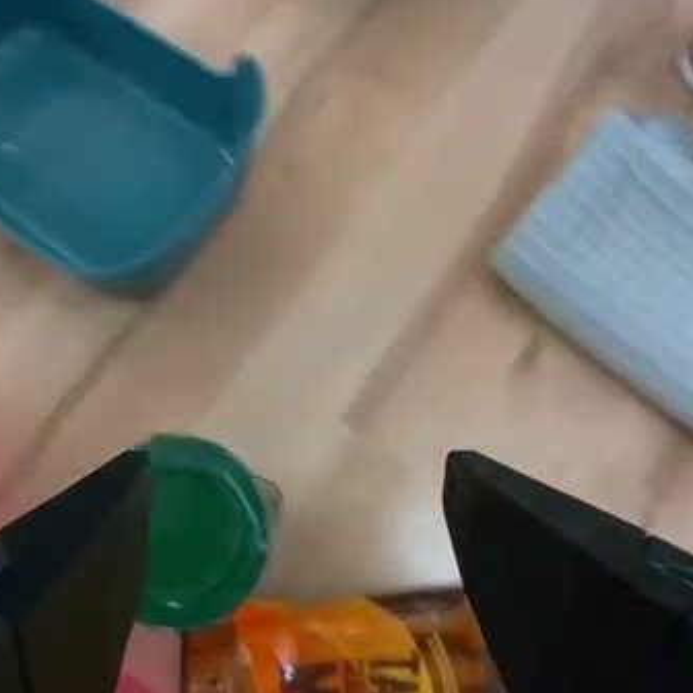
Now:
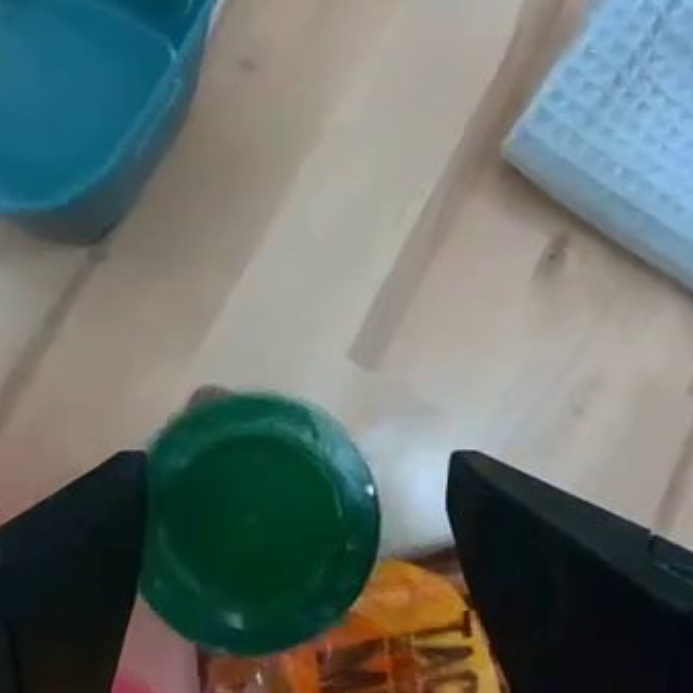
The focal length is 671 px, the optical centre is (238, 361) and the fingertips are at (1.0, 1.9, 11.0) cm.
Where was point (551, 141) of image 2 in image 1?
[531, 258]
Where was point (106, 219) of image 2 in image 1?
[155, 284]
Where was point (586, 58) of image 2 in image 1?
[565, 193]
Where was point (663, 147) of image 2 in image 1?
[629, 274]
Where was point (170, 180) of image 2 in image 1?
[213, 258]
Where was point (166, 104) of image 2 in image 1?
[215, 200]
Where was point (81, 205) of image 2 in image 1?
[137, 271]
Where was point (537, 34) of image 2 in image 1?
[528, 169]
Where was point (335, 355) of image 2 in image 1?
[330, 418]
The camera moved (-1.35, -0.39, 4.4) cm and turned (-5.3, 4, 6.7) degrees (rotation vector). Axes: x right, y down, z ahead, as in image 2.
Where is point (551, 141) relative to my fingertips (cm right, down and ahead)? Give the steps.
Match in image 1: (531, 258)
Lens distortion: small
Corrected for the turn = (531, 258) rotated by (5.3, -4, -6.7) degrees = (465, 166)
Parallax in x = 465 − 551 = -86 px
Pixels from centre = 465 − 238 = 227 px
Depth = (focal length × move right − pixels from centre × move ahead) ÷ parallax = (671 × (-1.35) − 227 × 4.4) ÷ (-86) = (-905.85 − 998.8) ÷ (-86) = -1904.65 ÷ (-86) = 22.1 cm
Right of the camera = (x − centre x) × depth ÷ focal length = (551 − 238) × 22.1 ÷ 671 = 10.3 cm
Down from the camera = (y − centre y) × depth ÷ focal length = (141 − 361) × 22.1 ÷ 671 = -7.2 cm
From the fingertips = (right, down, depth) − fingertips = (10.3, -7.2, 22.1) − (1.0, 1.9, 11.0) = (9.3, -9.1, 11.1) cm
If I closed now, would that point be between the fingertips? no
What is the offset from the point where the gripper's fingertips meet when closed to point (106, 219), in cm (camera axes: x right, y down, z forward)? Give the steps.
Match in image 1: (155, 284)
Lens distortion: small
Corrected for the turn = (155, 284) rotated by (5.3, -4, -6.7) degrees = (93, 232)
Parallax in x = 93 − 106 = -13 px
Pixels from centre = 93 − 238 = -145 px
Depth = (focal length × move right − pixels from centre × move ahead) ÷ parallax = (671 × (-1.35) − (-145) × 4.4) ÷ (-13) = (-905.85 − (-638)) ÷ (-13) = -267.85 ÷ (-13) = 20.6 cm
Right of the camera = (x − centre x) × depth ÷ focal length = (106 − 238) × 20.6 ÷ 671 = -4.1 cm
Down from the camera = (y − centre y) × depth ÷ focal length = (219 − 361) × 20.6 ÷ 671 = -4.4 cm
From the fingertips = (right, down, depth) − fingertips = (-4.1, -4.4, 20.6) − (1.0, 1.9, 11.0) = (-5.1, -6.3, 9.6) cm
If I closed now, would that point be between the fingertips? no
